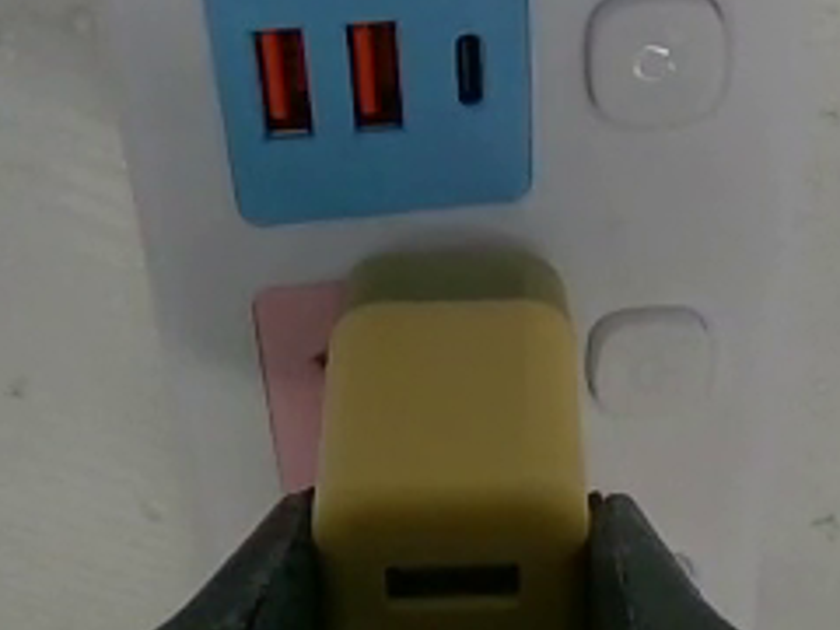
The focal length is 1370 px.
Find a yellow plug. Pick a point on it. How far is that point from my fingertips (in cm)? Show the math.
Where the fingertips would meet: pixel (468, 510), depth ≈ 14.8 cm
Yellow plug: pixel (446, 516), depth ≈ 12.8 cm
Forward = object depth - fingertip depth = 12.8 - 14.8 = -2.0 cm
Right of the fingertips ≈ -0.1 cm
Down from the fingertips ≈ -0.3 cm
Straight-line distance = √(forward² + right² + down²) = √((-2.0)² + (-0.1)² + (-0.3)²) = 2.0 cm
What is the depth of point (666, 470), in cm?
17.8
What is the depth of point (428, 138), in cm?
14.7
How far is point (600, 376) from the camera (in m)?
0.167
